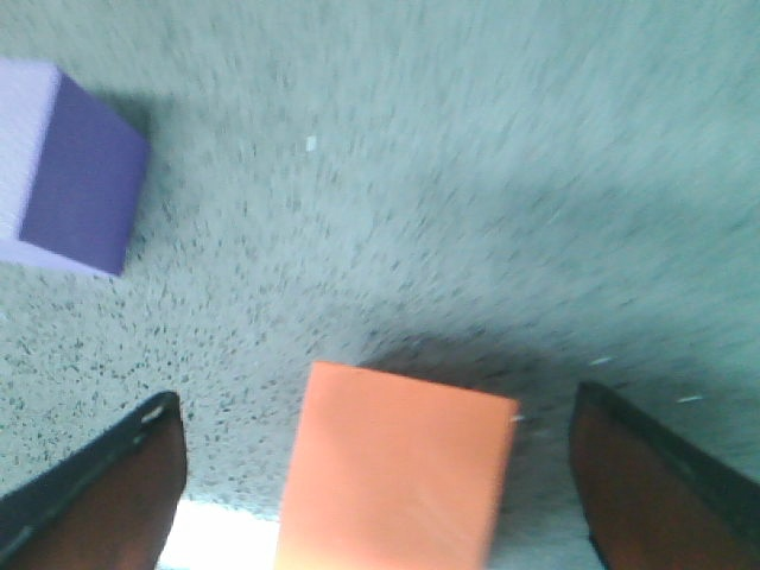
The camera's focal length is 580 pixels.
[request] If this photo were printed on clear film and viewed from the front, would the purple block seen at (73, 159) be on the left or right of the rough orange block seen at (394, 486)?
[reply] left
[request] To crop the purple block seen at (73, 159) out of this picture while leaving the rough orange block seen at (394, 486) in, which edge, left or right, should the crop come from?
[reply] left
